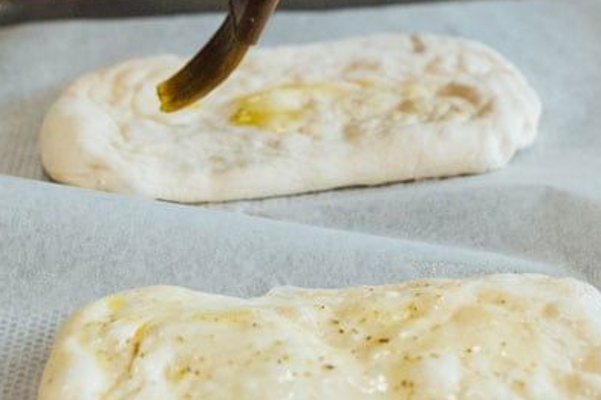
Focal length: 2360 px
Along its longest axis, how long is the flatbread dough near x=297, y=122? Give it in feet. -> 0.8 feet end to end.
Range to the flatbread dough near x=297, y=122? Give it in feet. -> Around 4.0 feet.
